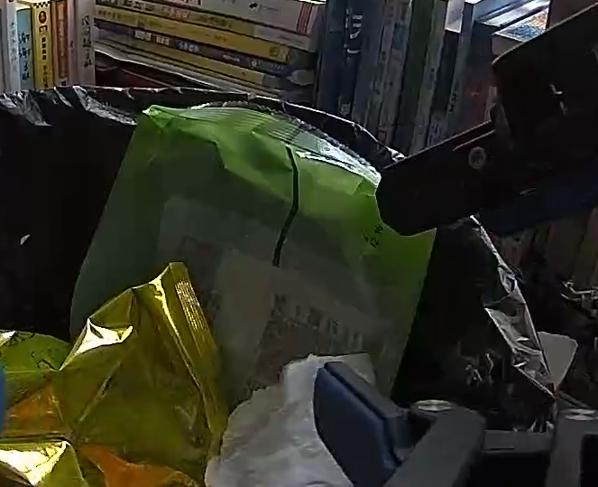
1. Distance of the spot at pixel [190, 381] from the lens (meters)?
0.297 meters
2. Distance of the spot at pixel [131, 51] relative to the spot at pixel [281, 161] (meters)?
0.396 meters
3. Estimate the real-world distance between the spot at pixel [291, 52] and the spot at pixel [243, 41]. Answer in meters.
0.051 meters
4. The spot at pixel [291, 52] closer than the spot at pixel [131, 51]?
Yes
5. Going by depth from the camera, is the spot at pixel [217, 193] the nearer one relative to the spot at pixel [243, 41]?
Yes
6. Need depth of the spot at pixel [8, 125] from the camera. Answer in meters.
0.301 meters
